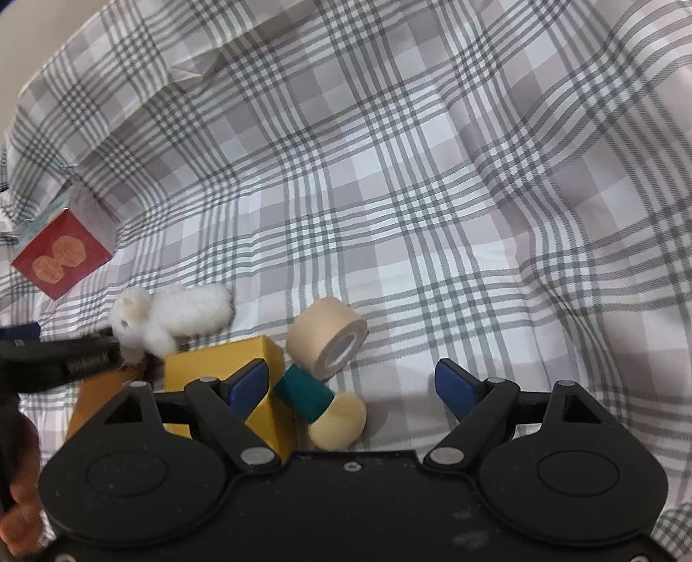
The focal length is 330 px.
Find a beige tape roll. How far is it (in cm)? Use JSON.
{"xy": [328, 334], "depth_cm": 17.7}
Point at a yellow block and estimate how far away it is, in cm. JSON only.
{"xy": [270, 420], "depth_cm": 17.1}
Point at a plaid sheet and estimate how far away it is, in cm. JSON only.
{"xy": [479, 172], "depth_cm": 23.0}
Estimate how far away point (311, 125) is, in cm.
27.6
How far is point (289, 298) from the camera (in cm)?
24.2
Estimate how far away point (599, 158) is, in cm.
13.1
